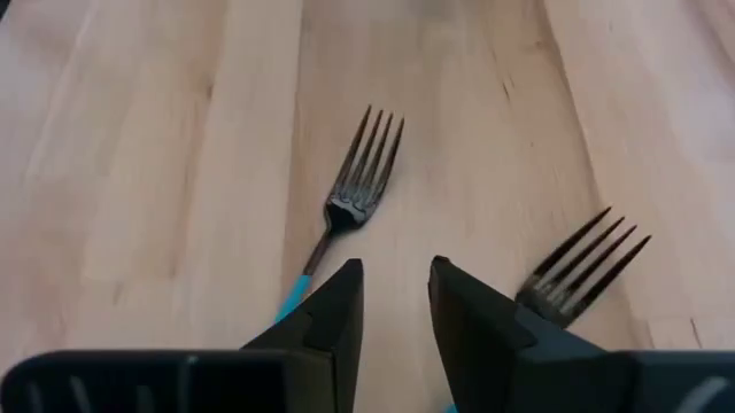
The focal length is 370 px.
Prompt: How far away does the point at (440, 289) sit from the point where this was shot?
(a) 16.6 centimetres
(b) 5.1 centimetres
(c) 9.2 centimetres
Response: c

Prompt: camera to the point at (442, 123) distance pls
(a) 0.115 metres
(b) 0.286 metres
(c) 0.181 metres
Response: c

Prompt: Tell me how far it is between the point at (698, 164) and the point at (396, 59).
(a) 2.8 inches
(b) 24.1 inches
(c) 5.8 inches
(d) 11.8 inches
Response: c

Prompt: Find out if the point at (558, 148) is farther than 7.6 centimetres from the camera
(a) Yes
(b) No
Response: a

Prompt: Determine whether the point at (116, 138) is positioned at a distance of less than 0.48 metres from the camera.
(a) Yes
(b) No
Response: a

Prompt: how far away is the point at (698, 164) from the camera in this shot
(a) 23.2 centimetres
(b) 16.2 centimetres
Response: b

